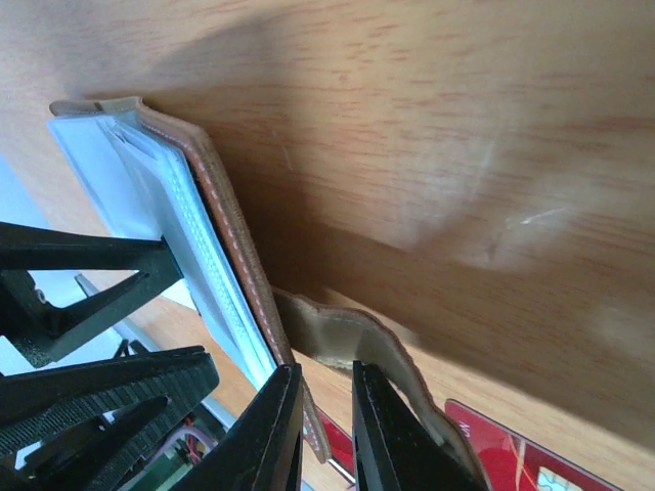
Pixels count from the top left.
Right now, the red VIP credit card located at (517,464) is 4.8 cm from the gripper tips.
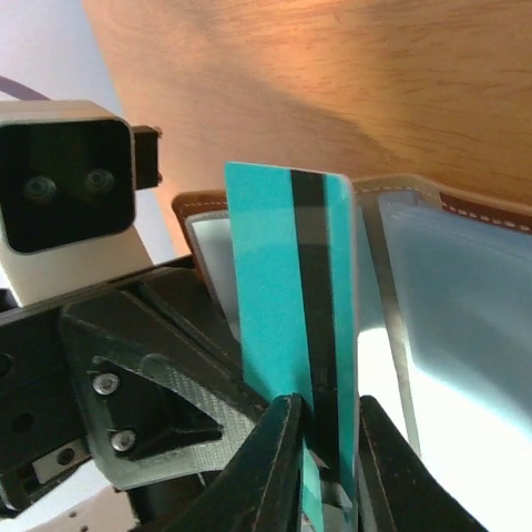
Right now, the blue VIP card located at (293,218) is 4.4 cm from the gripper tips.
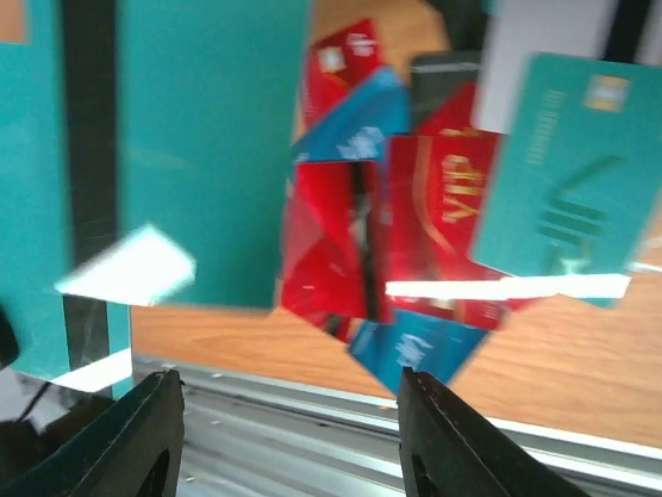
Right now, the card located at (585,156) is 14.1 cm from the gripper tips.
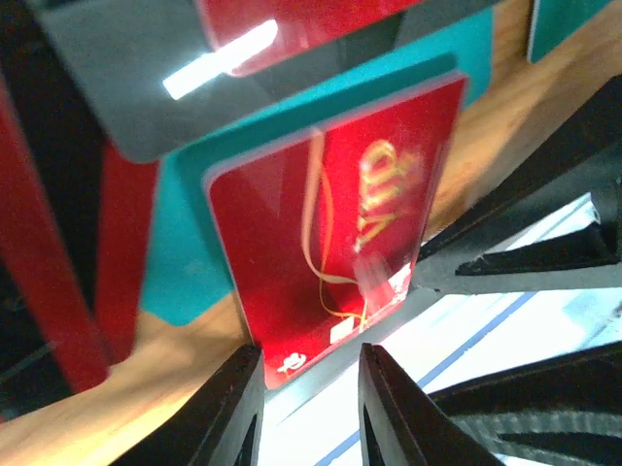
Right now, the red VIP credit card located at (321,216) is 4.1 cm from the gripper tips.
